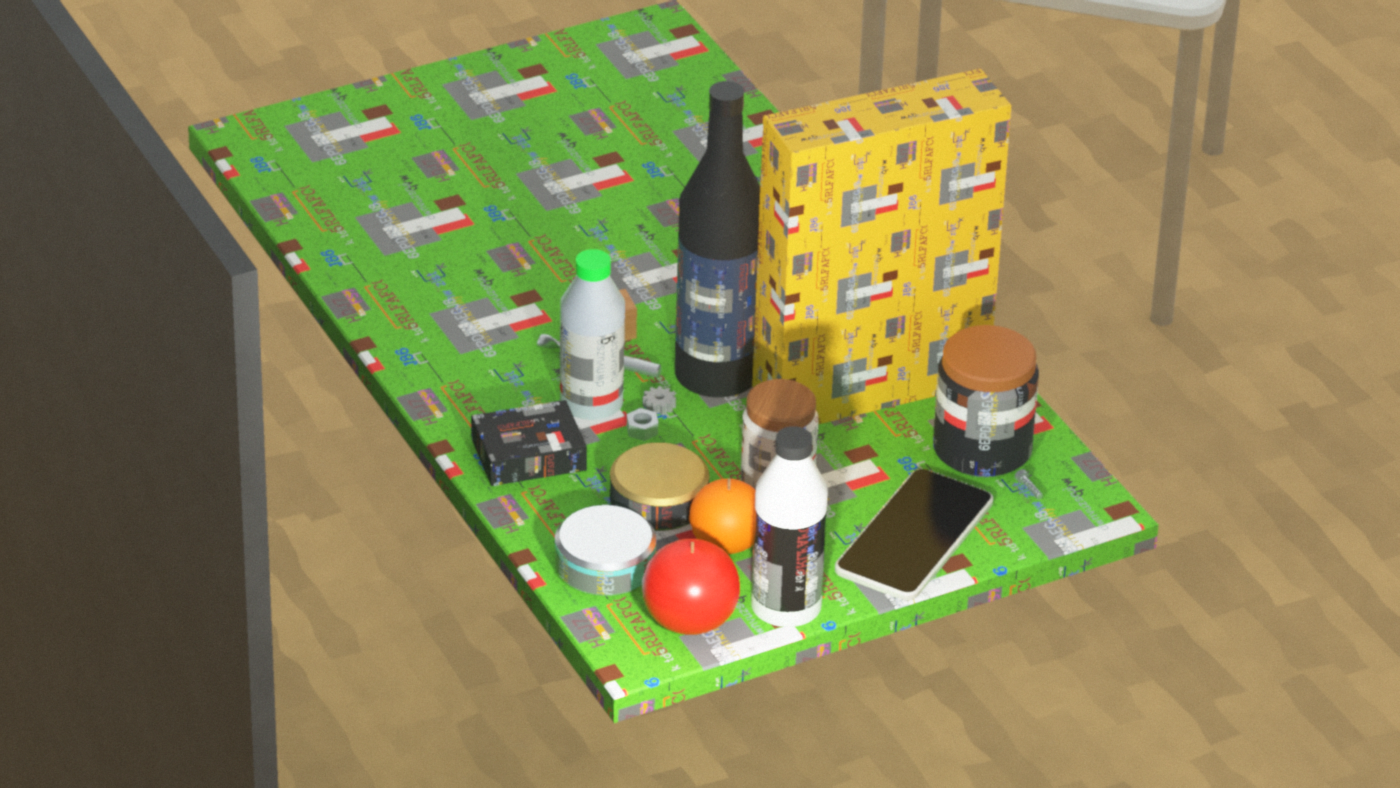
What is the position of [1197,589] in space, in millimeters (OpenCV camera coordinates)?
(568, 223, 5374)

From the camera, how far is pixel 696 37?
461.7 centimetres

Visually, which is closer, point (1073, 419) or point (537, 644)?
point (537, 644)

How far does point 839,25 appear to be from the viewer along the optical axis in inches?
247.32

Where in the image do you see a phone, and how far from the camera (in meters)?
(914,534), 4.005 meters

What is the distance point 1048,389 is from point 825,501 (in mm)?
1832

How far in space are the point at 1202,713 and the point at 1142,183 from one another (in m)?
1.016

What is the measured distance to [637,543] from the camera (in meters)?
3.944

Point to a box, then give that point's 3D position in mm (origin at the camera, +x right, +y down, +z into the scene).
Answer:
(528, 443), at (-148, 43, 4058)

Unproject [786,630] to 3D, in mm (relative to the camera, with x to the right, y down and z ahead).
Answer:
(72, 197, 3914)

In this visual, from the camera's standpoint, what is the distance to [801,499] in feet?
12.604

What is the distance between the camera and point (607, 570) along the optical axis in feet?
12.865

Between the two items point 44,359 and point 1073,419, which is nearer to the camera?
point 44,359

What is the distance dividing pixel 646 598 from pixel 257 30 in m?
2.501

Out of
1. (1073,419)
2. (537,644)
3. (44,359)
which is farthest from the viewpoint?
(1073,419)

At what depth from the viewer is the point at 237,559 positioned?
11.702 feet

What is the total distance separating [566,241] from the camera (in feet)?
14.245

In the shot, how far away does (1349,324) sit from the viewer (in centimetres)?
578.2

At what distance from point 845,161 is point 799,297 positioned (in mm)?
138
